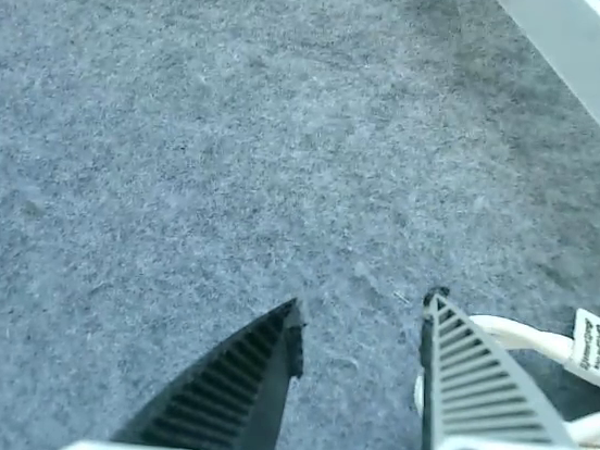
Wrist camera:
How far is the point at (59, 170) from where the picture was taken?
The depth is 8.5 in.
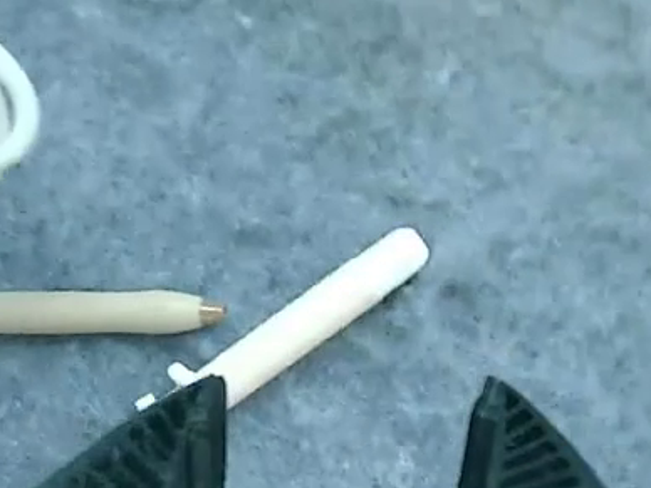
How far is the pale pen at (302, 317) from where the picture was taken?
The depth is 7.0 in.
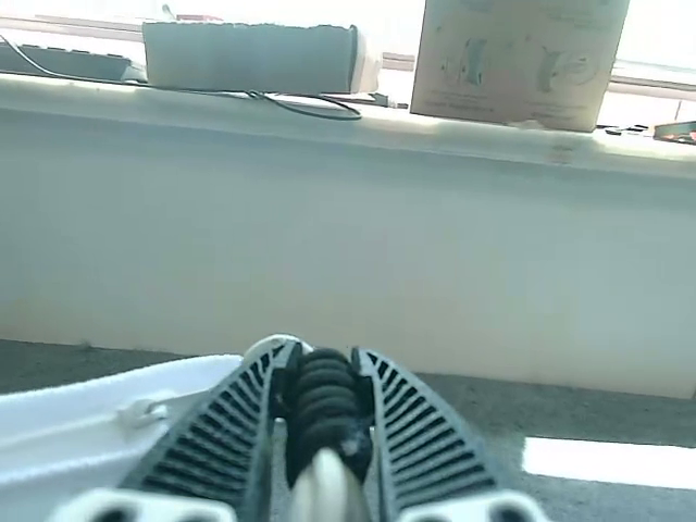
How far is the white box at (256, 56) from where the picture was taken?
The depth is 7.4 in.
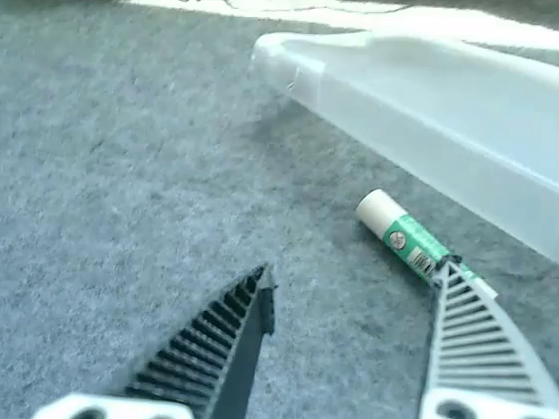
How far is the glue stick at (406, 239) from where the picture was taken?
The depth is 9.0 in.
